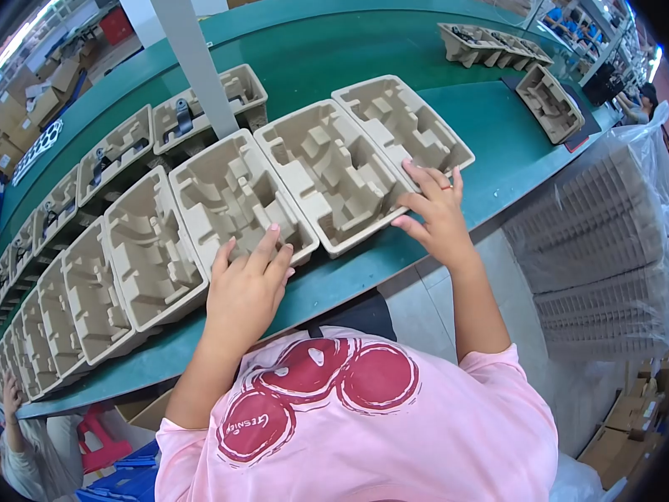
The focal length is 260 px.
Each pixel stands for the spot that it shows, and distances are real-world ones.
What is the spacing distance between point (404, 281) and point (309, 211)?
3.107ft

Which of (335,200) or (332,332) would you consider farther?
(332,332)

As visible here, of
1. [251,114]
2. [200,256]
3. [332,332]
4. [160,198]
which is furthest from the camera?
[332,332]

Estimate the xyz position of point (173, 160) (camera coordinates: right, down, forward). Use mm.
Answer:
(-346, -198, 450)

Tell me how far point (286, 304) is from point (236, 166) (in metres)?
0.237

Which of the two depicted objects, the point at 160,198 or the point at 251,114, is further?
the point at 251,114

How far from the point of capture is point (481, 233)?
1.226 m

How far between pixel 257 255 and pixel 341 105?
0.897ft

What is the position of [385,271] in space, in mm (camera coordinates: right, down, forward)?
(84, 33, 417)

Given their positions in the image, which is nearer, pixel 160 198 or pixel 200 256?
pixel 200 256

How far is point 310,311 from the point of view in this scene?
39.0 centimetres

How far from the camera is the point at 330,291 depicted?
0.402 m

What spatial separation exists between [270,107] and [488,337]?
778mm

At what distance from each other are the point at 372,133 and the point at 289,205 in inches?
6.58

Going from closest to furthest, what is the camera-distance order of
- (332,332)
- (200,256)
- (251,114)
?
1. (200,256)
2. (251,114)
3. (332,332)

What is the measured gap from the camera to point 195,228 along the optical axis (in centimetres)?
30.3

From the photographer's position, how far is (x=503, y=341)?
13.33 inches

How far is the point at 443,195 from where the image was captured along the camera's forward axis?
0.315 m

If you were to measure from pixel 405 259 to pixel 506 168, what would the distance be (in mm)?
363

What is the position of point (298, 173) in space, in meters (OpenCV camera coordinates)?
(-0.048, -0.103, 0.329)

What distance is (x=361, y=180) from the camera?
1.186 ft

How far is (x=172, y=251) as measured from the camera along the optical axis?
1.064 ft

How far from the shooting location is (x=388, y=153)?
34.6cm
